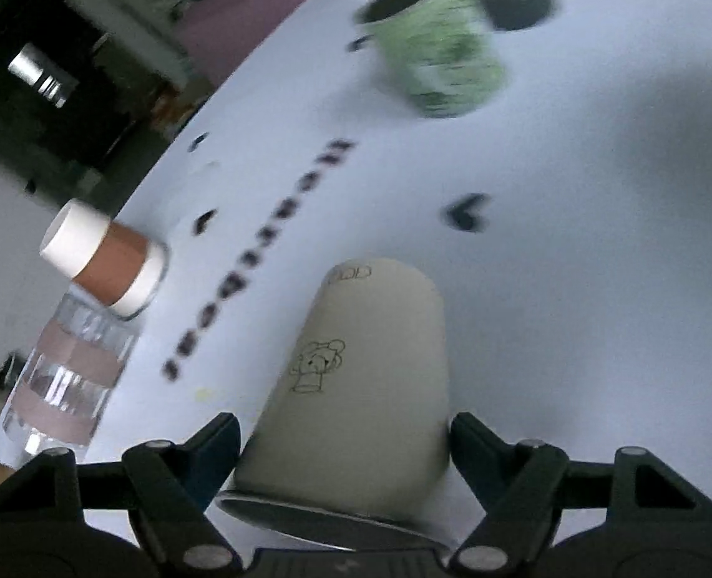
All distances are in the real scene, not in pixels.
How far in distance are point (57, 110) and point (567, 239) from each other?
14.315 ft

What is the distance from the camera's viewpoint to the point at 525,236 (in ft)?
0.681

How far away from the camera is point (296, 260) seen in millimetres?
289

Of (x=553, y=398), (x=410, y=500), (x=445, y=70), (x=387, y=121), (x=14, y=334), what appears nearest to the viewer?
(x=410, y=500)

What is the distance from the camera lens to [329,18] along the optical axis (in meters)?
0.488

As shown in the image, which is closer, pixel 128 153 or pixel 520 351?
pixel 520 351

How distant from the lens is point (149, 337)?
347 mm

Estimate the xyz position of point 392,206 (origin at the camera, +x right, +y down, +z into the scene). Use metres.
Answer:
(0.021, -0.047, 0.266)

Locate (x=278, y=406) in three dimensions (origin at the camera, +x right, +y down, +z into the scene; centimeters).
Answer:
(-2.3, 3.5, 13.5)

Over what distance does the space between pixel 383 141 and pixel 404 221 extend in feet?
0.254

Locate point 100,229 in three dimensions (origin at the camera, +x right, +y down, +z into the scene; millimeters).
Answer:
(-208, -51, 340)

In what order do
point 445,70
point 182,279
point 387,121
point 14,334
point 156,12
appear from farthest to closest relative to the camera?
1. point 14,334
2. point 156,12
3. point 182,279
4. point 387,121
5. point 445,70

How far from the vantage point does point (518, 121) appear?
245 millimetres

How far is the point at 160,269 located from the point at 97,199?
3.510m

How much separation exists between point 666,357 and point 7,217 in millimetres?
2813

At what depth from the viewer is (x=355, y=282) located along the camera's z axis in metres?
0.165

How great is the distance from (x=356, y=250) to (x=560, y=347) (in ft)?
0.427

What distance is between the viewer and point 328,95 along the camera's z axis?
38.0 centimetres

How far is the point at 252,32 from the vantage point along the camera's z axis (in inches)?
37.70

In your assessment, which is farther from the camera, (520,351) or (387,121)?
(387,121)

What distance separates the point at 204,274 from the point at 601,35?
1.093 feet

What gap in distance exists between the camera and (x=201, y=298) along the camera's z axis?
1.080ft
